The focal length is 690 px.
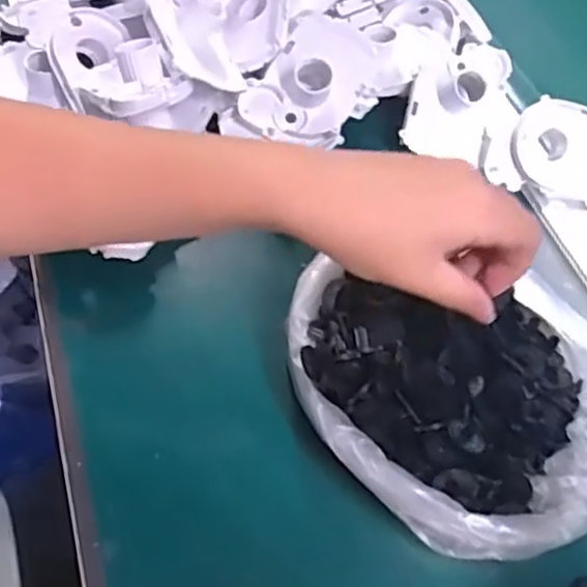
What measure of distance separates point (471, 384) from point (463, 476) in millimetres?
48

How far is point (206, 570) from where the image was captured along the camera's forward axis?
354 mm

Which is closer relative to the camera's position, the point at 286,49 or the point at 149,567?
the point at 149,567

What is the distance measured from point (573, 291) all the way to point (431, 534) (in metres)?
0.20

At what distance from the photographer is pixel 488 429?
0.37 metres

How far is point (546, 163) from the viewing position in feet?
1.67

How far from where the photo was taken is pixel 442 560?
36.6 centimetres

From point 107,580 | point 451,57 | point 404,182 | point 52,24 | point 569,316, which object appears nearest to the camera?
point 404,182

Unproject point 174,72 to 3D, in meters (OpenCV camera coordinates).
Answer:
(-0.075, -0.138, 0.425)

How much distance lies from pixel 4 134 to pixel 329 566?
26.3 cm

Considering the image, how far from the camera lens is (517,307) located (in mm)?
407

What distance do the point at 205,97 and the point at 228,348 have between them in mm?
167

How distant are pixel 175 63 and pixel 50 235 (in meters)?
0.16

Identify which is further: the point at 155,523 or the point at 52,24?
the point at 52,24

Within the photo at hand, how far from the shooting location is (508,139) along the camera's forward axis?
0.50 m

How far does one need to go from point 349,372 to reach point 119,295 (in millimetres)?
152

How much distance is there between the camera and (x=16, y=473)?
618 millimetres

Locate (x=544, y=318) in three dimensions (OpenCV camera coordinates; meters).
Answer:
(0.144, 0.014, 0.406)

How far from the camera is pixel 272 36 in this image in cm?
46.8

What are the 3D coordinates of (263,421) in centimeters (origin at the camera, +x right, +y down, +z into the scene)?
(-1.7, 7.4, 40.4)

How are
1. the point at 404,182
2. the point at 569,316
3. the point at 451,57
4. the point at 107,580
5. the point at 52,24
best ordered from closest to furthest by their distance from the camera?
1. the point at 404,182
2. the point at 107,580
3. the point at 569,316
4. the point at 52,24
5. the point at 451,57

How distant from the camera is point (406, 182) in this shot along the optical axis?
0.31m

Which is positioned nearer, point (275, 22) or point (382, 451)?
point (382, 451)
